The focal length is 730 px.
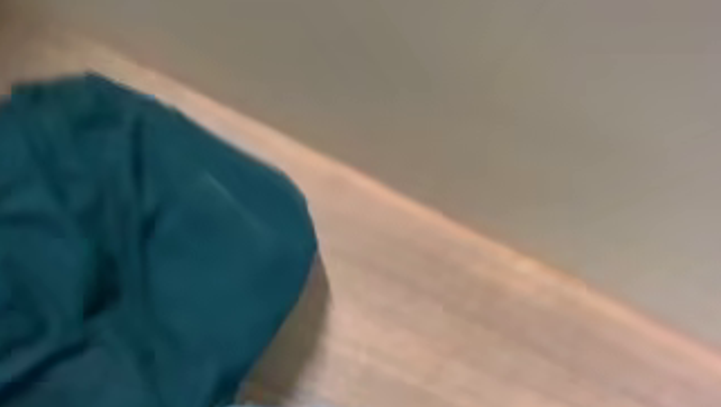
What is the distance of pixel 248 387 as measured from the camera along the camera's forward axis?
1.821 feet

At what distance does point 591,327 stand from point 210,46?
17.32 inches

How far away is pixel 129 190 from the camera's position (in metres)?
0.512

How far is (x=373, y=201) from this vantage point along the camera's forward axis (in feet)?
2.318

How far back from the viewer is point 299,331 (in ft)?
1.961

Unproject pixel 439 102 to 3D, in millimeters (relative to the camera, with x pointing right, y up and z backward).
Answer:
(65, 86, -626)

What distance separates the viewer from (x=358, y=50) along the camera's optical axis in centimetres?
62.2

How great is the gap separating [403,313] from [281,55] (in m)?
0.255

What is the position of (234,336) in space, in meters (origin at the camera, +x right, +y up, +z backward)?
(-0.086, -0.090, -0.487)

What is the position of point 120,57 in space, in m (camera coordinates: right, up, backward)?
(-0.252, 0.153, -0.744)

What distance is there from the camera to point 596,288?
0.705 m

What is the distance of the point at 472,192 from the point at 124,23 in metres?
0.380

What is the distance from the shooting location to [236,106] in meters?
0.730

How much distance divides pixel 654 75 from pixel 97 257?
408 millimetres

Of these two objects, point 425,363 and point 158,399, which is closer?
point 158,399

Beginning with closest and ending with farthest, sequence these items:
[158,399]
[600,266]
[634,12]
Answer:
1. [158,399]
2. [634,12]
3. [600,266]

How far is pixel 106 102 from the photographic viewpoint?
0.571 meters

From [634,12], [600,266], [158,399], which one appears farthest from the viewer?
[600,266]

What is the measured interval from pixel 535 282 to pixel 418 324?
0.439 ft

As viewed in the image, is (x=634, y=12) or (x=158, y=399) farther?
(x=634, y=12)

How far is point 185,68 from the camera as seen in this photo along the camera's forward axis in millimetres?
722
